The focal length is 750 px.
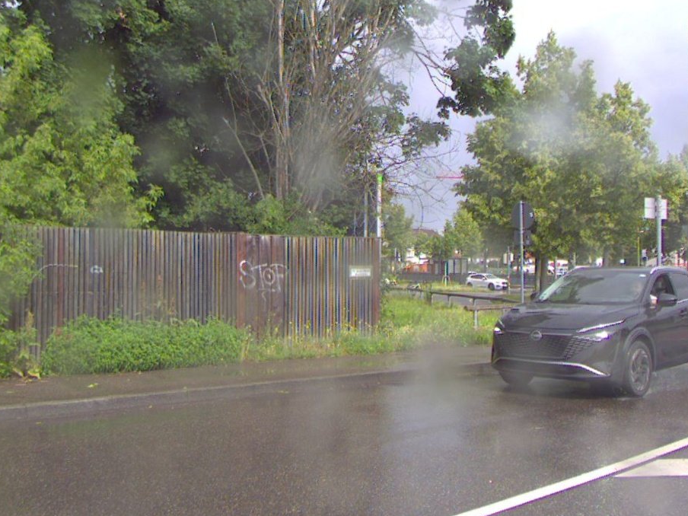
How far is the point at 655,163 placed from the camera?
31093 millimetres

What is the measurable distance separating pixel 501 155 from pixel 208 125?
1004 inches

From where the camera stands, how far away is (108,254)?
11.2 meters

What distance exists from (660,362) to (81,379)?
7785mm

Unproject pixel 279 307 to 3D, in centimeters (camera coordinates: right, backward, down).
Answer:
(-117, -1334, 85)

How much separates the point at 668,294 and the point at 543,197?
22037 mm

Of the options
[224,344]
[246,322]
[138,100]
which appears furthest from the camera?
[138,100]

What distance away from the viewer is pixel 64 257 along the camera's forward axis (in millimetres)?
10689

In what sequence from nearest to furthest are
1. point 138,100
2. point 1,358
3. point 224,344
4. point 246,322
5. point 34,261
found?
1. point 1,358
2. point 34,261
3. point 224,344
4. point 246,322
5. point 138,100

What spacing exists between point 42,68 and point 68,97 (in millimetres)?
1495

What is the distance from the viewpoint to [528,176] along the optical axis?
33189 mm

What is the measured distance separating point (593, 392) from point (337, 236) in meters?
5.73

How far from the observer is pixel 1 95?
11830 millimetres

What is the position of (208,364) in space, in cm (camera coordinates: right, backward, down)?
(-209, -1141, 159)

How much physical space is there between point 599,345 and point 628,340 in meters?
0.34

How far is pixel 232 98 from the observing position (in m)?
16.7

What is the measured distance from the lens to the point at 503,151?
129 feet

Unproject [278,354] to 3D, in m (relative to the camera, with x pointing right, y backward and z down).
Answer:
(-1.09, -12.33, 1.52)

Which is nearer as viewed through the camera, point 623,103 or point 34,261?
point 34,261

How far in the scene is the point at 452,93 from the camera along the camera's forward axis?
22.0m

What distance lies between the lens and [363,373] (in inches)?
434

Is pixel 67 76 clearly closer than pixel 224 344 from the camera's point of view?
No

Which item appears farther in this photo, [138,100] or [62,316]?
[138,100]
